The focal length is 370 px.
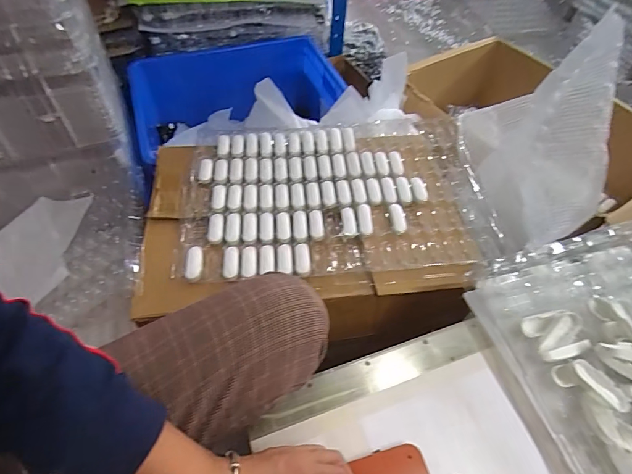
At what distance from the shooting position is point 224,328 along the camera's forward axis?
14.42 inches

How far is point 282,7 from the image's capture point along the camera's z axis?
116.7 centimetres

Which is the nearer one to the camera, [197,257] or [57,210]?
[197,257]

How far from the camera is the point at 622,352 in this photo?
40.0cm

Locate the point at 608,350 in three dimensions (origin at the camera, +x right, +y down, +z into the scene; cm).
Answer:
(32.2, 12.5, 40.8)

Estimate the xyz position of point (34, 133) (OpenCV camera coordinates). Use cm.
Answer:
(-55.1, -20.2, 72.5)

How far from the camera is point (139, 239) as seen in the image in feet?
2.22

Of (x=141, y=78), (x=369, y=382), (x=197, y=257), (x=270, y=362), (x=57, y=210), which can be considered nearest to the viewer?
(x=270, y=362)

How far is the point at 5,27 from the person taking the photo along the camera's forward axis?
1.933 feet

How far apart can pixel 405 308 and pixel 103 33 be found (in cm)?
116.5

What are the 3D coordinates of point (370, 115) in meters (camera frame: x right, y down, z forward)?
(0.136, -0.304, 0.925)

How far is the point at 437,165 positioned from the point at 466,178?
0.218 feet

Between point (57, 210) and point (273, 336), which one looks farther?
point (57, 210)

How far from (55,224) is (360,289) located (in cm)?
65.4

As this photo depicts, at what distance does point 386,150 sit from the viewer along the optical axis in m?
0.81

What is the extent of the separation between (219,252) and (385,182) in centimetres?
36.3

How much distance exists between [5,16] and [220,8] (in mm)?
657

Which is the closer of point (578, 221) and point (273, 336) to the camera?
point (273, 336)

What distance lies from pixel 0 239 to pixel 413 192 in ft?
2.76

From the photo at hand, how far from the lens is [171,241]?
2.188 feet

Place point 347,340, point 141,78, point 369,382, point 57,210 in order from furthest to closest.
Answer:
point 141,78
point 57,210
point 347,340
point 369,382

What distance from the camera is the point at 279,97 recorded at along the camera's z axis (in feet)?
2.90

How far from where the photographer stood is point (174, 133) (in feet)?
4.20
